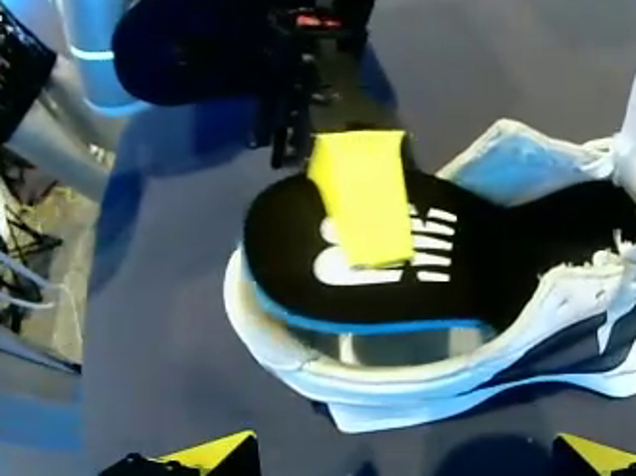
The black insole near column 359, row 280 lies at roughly 11.4 cm from the camera.
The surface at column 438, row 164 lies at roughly 27.1 cm from the camera.
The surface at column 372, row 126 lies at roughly 11.9 cm from the camera.
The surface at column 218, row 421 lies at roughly 24.6 cm from the camera.
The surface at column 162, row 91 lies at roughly 16.2 cm from the camera.
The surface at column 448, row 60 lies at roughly 32.0 cm from the camera.
